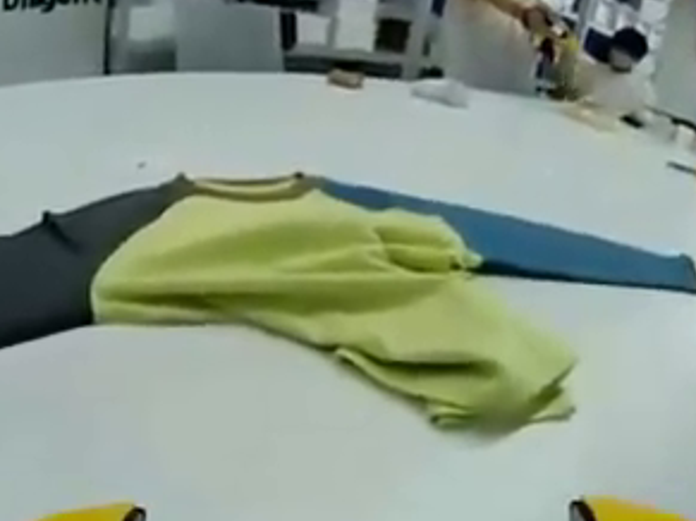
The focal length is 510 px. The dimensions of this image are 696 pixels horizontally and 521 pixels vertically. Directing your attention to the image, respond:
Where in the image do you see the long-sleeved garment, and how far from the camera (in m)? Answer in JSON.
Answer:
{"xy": [307, 285], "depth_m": 0.300}

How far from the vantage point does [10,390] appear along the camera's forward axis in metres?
0.214

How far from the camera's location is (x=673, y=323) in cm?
38.0

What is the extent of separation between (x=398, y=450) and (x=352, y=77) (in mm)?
989

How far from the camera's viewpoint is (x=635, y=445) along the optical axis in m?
0.247

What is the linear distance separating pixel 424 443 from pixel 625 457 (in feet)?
0.389

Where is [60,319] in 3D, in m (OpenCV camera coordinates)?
(-0.169, 0.033, 0.264)

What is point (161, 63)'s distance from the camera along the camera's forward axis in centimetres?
184.7

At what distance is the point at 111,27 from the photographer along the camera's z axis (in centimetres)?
218.3

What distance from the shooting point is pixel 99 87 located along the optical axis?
81.9 cm

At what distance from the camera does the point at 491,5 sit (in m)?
1.450

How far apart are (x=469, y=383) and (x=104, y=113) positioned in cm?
65.4

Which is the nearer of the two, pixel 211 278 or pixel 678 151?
pixel 211 278

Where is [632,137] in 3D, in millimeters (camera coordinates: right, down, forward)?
(881, -394, 1374)

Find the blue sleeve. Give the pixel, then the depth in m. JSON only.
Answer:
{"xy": [570, 249], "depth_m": 0.475}

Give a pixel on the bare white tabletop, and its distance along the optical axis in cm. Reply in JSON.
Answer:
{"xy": [307, 476], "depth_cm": 20.9}

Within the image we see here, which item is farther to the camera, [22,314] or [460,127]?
[460,127]

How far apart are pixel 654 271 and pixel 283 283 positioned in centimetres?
39.7

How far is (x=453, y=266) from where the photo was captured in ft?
1.213

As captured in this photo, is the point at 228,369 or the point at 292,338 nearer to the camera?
the point at 228,369
